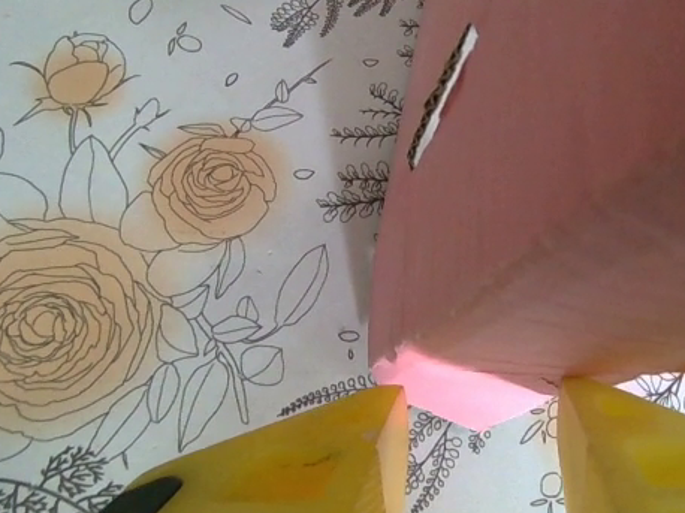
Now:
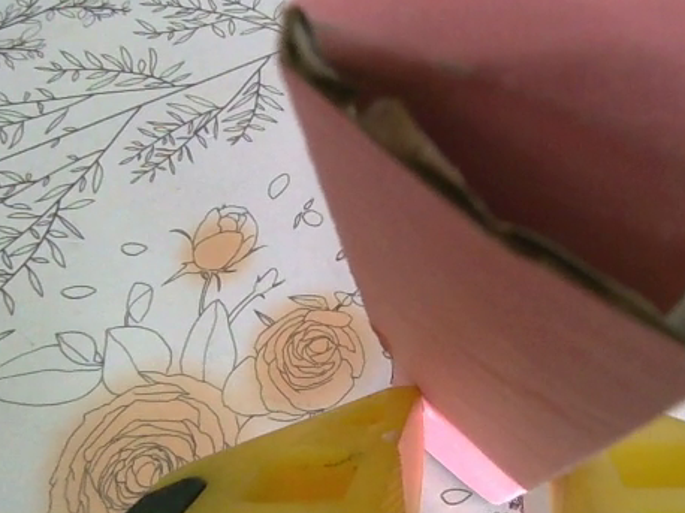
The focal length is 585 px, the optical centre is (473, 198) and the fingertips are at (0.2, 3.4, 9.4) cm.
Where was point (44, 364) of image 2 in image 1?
out of view
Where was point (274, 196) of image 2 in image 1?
[137, 21]
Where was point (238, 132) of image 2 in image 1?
out of view
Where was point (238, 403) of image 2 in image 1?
[141, 239]
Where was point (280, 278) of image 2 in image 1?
[163, 109]
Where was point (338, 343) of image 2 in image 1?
[244, 169]
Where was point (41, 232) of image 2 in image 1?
out of view
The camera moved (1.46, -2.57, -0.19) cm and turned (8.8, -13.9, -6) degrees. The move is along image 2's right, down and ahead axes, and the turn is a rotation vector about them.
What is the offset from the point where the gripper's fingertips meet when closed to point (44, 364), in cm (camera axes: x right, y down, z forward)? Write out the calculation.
Same point in image 1: out of view, so can't triangulate
Estimated depth ~ 13.5 cm
Right of the camera ~ -10.1 cm
Down from the camera ~ 3.9 cm
From the fingertips = (right, down, depth) - fingertips = (-10.1, 3.9, 13.5) - (0.2, 3.4, 9.4) = (-10.3, 0.5, 4.1) cm
If I closed now, would that point be between the fingertips? no
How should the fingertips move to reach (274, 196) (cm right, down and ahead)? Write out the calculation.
Same point in image 1: (137, 21)
Lens distortion: small
With the camera's turn undone = (137, 21) rotated by (-8.8, 13.9, 6) degrees = (326, 105)
Shift in y = 105 - 196 = -91 px
Pixels from centre = 105 - 198 = -93 px
Depth = (focal length * move down - pixels from centre * move ahead) / shift = (585 * (-2.57) - (-93) * (-0.19)) / (-91) = (-1503.45 - 17.67) / (-91) = -1521.12 / (-91) = 16.7 cm
Right of the camera = (x - centre x) * depth / focal length = (274 - 473) * 16.7 / 585 = -5.7 cm
Down from the camera = (y - centre y) * depth / focal length = (196 - 198) * 16.7 / 585 = -0.1 cm
From the fingertips = (right, down, depth) - fingertips = (-5.7, -0.1, 16.7) - (0.2, 3.4, 9.4) = (-5.9, -3.5, 7.3) cm
If I closed now, would that point be between the fingertips? no
